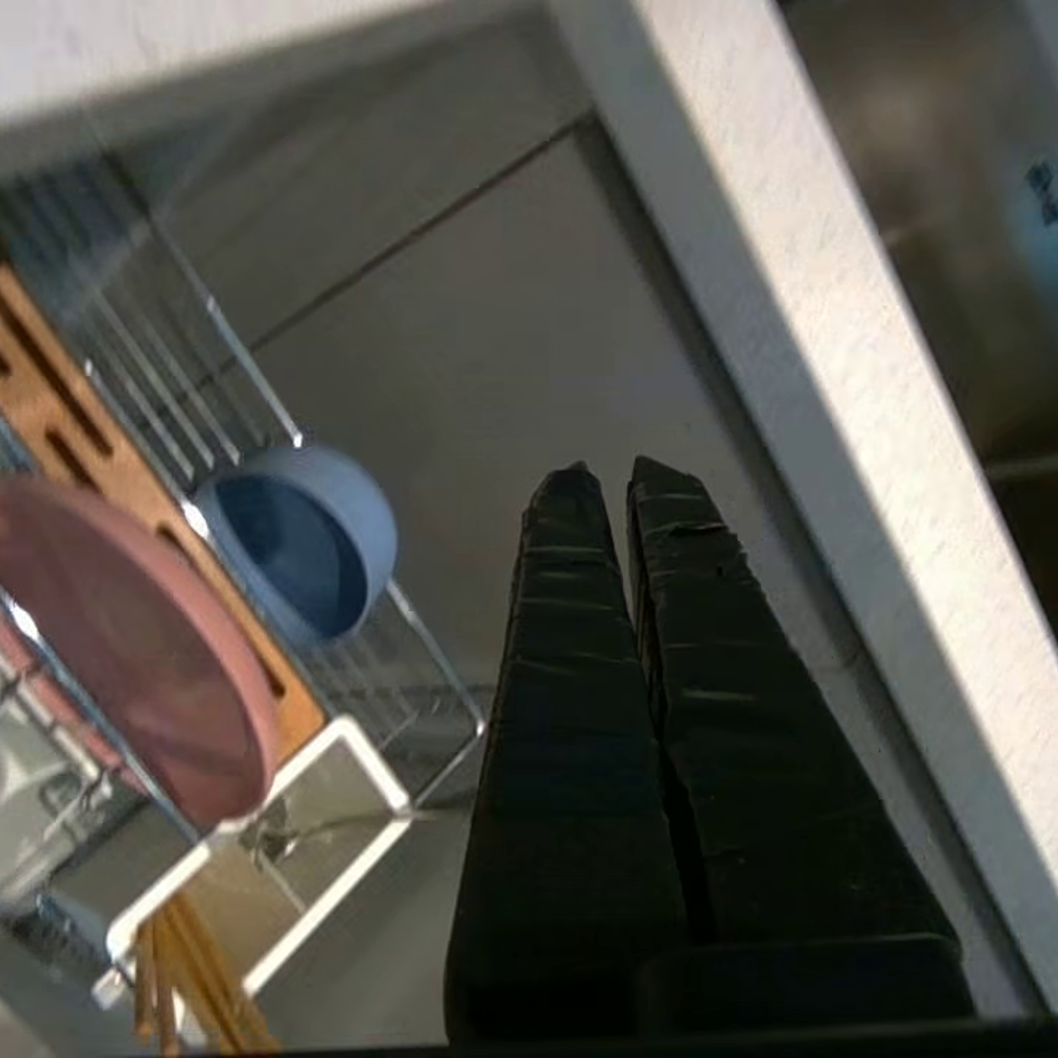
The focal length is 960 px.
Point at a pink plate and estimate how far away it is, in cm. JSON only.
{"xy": [122, 638], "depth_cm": 43.0}
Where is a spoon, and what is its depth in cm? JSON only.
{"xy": [276, 839], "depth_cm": 46.5}
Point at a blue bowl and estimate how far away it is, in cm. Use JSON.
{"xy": [307, 538], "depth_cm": 50.7}
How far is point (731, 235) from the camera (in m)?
0.39
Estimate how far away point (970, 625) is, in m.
0.46
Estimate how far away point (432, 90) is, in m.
0.46
